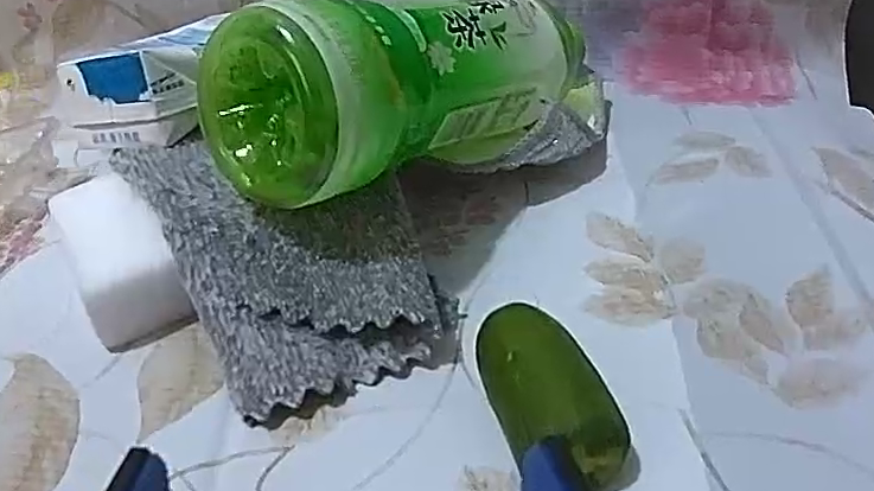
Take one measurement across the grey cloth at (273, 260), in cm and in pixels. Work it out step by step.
Physical span ≈ 7.9 cm
Edges: (189, 296), (406, 204)
Span in pixels = sqrt((406 - 189)^2 + (296 - 204)^2) = 236 px
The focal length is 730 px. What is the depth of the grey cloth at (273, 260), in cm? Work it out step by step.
Depth = focal length * physical span / span in pixels = 730 * 7.9 / 236 = 24.4 cm
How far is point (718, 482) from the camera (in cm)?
18.0
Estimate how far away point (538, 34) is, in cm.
28.2
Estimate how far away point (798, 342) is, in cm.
20.4
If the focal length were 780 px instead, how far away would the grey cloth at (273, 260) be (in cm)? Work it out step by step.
Depth = focal length * physical span / span in pixels = 780 * 7.9 / 236 = 26.1 cm
